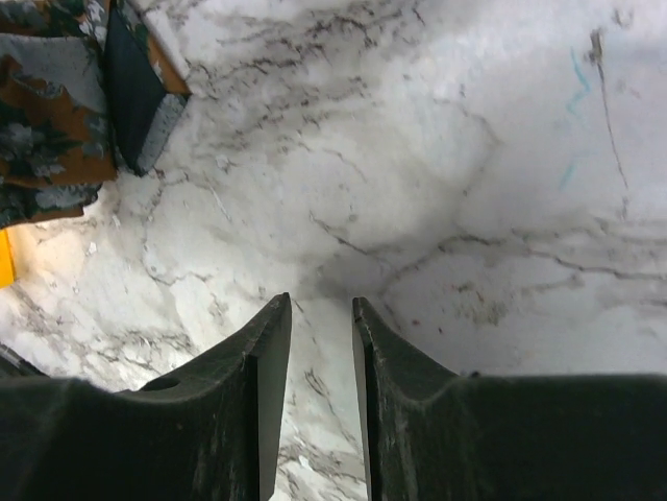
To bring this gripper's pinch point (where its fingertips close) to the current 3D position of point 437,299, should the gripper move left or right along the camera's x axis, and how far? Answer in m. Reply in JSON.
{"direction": "right", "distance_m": 0.039}

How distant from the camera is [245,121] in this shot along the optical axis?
158 millimetres

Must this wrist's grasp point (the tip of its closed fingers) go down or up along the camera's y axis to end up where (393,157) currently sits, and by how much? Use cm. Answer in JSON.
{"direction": "up", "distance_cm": 5.0}

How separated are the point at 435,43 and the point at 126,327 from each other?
0.246 meters

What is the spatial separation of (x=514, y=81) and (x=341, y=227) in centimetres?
7.1

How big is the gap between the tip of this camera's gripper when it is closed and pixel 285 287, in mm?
28

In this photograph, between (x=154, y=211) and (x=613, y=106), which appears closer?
(x=613, y=106)

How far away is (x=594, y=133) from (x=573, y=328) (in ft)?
0.172

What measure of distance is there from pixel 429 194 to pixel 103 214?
7.90 inches

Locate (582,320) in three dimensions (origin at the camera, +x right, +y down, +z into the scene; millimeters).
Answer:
(67, 19, 111)

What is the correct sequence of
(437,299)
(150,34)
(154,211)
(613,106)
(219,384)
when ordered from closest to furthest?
(219,384) < (613,106) < (437,299) < (150,34) < (154,211)

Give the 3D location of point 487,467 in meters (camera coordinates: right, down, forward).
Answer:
(0.011, 0.015, 0.029)

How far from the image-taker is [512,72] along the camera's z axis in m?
0.104

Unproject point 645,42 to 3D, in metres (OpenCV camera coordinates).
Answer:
(0.067, -0.046, 0.088)

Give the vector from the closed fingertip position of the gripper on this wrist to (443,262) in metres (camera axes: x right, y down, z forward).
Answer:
(0.039, -0.017, -0.020)

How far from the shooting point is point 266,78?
14.7cm

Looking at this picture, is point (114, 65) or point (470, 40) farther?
point (114, 65)

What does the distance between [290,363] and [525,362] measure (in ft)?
0.329

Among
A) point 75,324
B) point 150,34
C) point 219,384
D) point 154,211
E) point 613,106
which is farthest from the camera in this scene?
point 75,324

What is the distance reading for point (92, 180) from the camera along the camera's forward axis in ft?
0.645

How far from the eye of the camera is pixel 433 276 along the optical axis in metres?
0.132

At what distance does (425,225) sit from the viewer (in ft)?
0.423

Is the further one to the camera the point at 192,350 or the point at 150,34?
the point at 192,350

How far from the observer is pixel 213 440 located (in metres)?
0.058

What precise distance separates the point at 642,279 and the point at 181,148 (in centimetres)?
17.6

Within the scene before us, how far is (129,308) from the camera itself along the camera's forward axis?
0.254 metres

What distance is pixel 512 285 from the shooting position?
11.9cm
